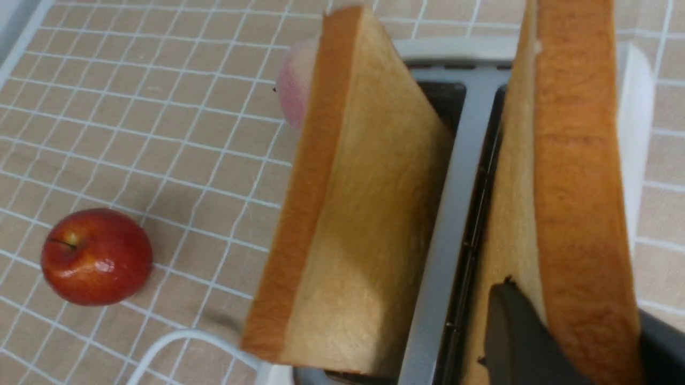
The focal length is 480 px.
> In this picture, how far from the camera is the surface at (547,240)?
10.3 cm
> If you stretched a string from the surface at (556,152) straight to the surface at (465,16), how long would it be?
36.6 cm
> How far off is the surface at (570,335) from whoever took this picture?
9.4 cm
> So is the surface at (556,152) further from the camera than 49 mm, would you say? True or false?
true
